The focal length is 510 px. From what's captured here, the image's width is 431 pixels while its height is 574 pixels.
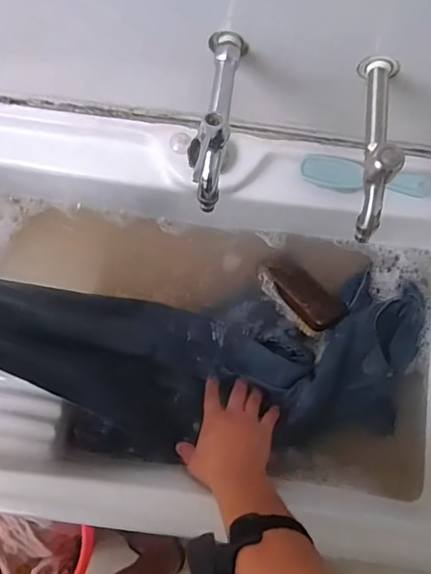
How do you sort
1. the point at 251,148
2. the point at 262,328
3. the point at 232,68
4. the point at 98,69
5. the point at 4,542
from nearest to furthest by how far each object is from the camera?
the point at 232,68 < the point at 251,148 < the point at 262,328 < the point at 4,542 < the point at 98,69

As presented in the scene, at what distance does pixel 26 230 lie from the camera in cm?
78.2

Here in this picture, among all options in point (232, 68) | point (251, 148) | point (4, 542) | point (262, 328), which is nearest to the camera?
point (232, 68)

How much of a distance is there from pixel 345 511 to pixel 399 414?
0.490 feet

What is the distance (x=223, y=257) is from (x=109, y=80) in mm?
883

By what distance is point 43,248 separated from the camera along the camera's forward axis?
2.660ft

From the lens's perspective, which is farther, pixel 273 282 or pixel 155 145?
pixel 273 282

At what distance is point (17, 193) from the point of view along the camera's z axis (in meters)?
0.742

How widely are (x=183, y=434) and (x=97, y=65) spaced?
1.093m

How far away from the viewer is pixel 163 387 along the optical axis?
70.7 cm

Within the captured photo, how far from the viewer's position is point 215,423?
63.5 centimetres

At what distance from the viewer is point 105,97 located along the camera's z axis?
55.84 inches

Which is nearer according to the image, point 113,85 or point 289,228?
point 289,228

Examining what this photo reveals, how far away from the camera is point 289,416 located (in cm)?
70.3

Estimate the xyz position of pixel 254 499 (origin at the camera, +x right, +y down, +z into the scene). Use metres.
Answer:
(0.042, 0.233, 0.551)

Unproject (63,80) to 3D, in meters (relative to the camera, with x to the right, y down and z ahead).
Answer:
(-0.401, -0.546, 1.361)

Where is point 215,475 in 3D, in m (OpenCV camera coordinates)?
(0.000, 0.215, 0.572)

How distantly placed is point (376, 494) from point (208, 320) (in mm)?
330

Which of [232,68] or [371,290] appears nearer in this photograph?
[232,68]

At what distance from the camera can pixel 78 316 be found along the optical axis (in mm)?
611

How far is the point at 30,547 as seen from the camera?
3.547 feet

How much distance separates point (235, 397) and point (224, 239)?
22.5 cm

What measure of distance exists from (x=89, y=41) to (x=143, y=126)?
86.8cm
